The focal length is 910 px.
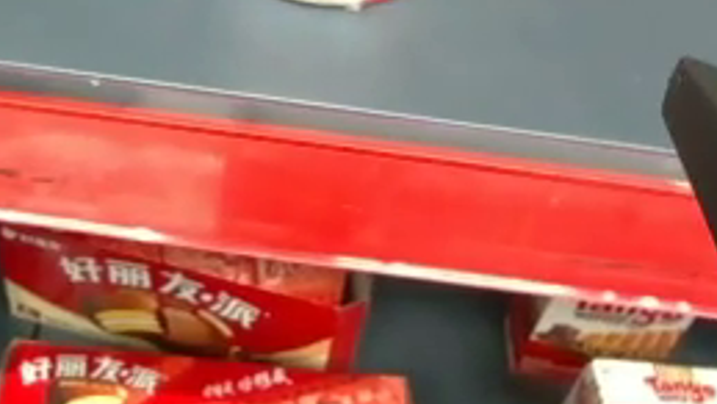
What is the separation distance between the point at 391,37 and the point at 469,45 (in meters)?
0.026

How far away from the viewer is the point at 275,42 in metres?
0.284

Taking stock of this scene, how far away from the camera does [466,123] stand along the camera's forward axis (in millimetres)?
273

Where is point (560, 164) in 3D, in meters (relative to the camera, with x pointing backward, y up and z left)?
(-0.278, 0.012, -0.058)

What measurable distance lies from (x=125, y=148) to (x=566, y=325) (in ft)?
1.521

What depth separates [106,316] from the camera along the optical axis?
2.075ft

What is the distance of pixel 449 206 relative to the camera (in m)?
0.276

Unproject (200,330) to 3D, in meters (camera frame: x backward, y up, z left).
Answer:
(-0.624, -0.087, 0.111)

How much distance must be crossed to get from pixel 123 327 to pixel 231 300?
92 mm

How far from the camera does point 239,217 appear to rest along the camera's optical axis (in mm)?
277

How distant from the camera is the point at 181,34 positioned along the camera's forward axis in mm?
280

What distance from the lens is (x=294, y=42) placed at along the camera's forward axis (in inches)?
11.24

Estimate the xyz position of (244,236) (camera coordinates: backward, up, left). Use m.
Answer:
(-0.280, -0.010, 0.036)

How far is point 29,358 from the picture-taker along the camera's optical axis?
53.1 cm

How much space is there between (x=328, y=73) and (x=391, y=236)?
0.175 feet

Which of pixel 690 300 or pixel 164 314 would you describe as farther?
pixel 164 314

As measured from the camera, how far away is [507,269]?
11.23 inches

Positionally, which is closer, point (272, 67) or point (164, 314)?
point (272, 67)

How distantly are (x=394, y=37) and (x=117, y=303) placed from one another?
0.391 metres

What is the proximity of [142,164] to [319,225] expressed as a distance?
5.6 cm

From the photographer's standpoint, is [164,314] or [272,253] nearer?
[272,253]
